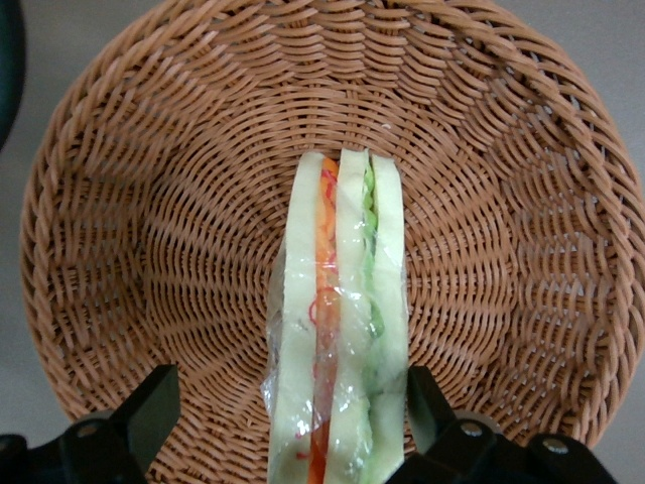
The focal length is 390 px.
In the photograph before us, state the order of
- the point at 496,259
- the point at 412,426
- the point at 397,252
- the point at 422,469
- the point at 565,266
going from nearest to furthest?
the point at 422,469 < the point at 412,426 < the point at 397,252 < the point at 565,266 < the point at 496,259

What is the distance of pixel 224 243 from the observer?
224mm

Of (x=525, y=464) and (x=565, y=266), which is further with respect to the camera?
(x=565, y=266)

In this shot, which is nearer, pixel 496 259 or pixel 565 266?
pixel 565 266

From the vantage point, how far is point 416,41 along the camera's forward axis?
0.168 m

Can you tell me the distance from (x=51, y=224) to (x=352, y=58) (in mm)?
167

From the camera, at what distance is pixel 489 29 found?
0.151 meters

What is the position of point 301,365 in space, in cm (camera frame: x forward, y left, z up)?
(13.6, 0.8, -4.1)

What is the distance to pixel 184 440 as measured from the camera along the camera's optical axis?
23.3cm

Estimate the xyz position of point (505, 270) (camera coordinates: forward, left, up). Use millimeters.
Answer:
(209, -97, -13)

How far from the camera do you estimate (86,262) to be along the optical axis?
0.209 m

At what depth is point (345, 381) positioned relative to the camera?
135 millimetres

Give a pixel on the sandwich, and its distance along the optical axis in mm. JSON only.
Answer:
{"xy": [337, 323], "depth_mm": 142}

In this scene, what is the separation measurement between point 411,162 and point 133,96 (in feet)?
0.454

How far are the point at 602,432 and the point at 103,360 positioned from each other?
0.837 feet

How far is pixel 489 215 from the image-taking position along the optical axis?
204 mm

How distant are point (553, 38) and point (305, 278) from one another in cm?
18.1

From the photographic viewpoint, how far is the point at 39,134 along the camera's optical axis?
235 mm
